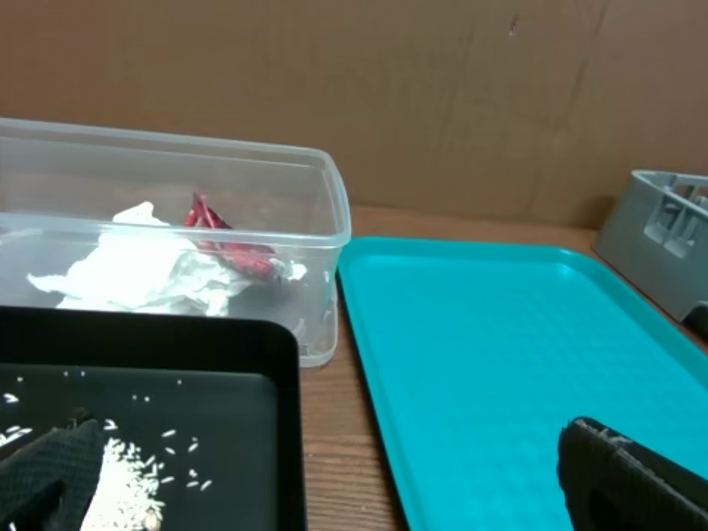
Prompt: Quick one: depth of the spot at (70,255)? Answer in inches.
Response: 11.5 inches

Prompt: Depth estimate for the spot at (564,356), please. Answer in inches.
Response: 16.1 inches

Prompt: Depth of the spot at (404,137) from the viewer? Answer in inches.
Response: 23.4 inches

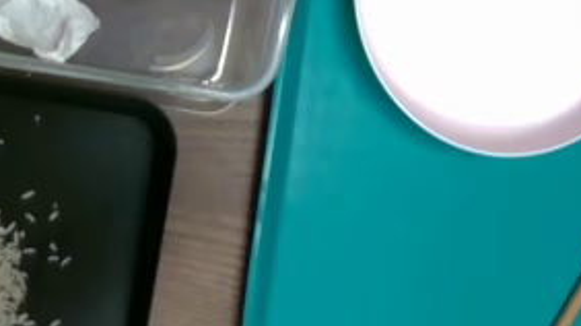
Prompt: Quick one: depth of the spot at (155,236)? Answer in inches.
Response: 14.6 inches

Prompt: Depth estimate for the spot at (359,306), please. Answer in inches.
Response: 15.9 inches

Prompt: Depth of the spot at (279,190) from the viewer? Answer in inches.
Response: 15.3 inches

